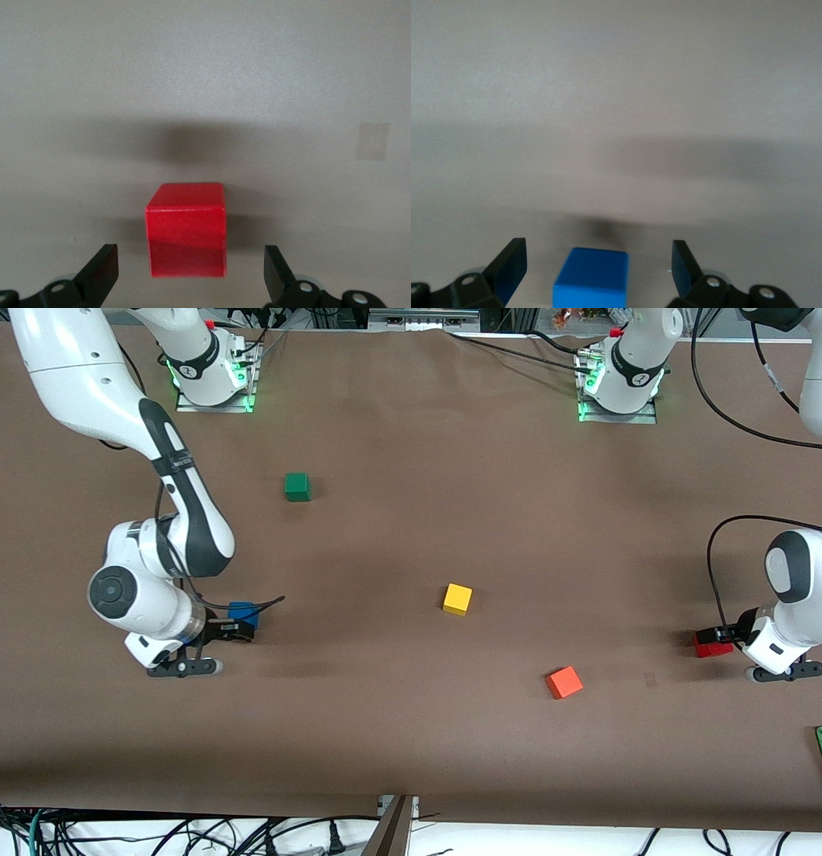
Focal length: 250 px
If I want the fingers aimed exactly at the block at <186, 229>, how do I shift them without going forward?
Answer:
0.1 inches left, 0.8 inches up
